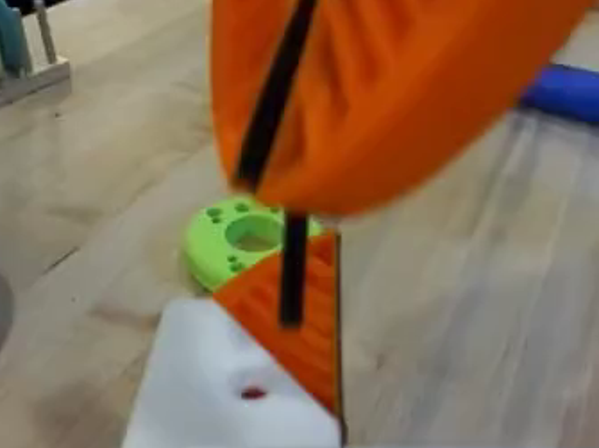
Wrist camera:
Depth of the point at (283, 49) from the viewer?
about 0.131 m
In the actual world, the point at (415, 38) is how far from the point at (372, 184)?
about 0.028 m
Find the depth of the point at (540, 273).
about 0.434 m
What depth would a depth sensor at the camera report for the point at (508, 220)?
about 0.481 m
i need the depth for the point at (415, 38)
about 0.102 m
